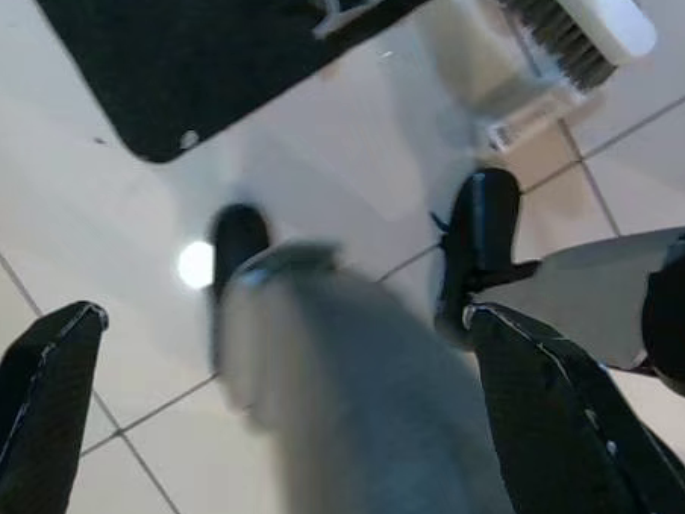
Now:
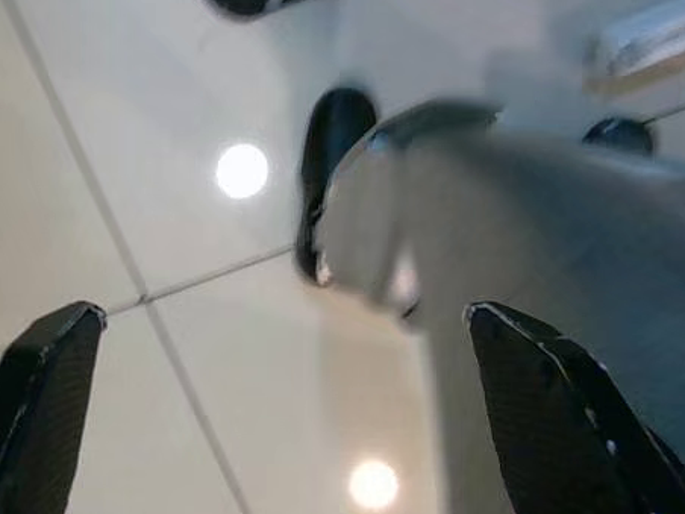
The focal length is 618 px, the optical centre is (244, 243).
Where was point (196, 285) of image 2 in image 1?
[161, 411]
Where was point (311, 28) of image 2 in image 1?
[222, 160]
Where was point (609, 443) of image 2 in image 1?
on the gripper
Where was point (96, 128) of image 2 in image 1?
[43, 282]
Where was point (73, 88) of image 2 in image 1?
[16, 250]
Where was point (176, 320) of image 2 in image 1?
[148, 443]
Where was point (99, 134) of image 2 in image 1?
[46, 287]
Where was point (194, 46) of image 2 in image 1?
[121, 194]
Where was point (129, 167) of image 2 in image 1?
hidden
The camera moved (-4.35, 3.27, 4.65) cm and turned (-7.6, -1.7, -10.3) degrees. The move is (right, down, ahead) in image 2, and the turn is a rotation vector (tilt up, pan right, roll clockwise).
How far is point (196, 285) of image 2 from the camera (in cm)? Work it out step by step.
In image 1: (161, 411)
Lens distortion: small
With the camera's turn undone = (161, 411) rotated by (7.6, 1.7, 10.3) degrees = (161, 310)
Shift in x = 161 - 196 = -35 px
Pixels from centre = 161 - 244 = -83 px
Depth = (focal length * move right - pixels from centre * move ahead) / shift = (618 * (-4.35) - (-83) * 4.65) / (-35) = (-2688.3 - (-385.95)) / (-35) = -2302.35 / (-35) = 65.8 cm
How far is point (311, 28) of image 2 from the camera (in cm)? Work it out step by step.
In image 1: (222, 160)
Lens distortion: small
With the camera's turn undone = (222, 160) rotated by (7.6, 1.7, 10.3) degrees = (263, 74)
Shift in x = 263 - 311 = -48 px
Pixels from centre = 263 - 244 = 19 px
Depth = (focal length * move right - pixels from centre * move ahead) / shift = (618 * (-4.35) - 19 * 4.65) / (-48) = (-2688.3 - 88.35) / (-48) = -2776.65 / (-48) = 57.8 cm
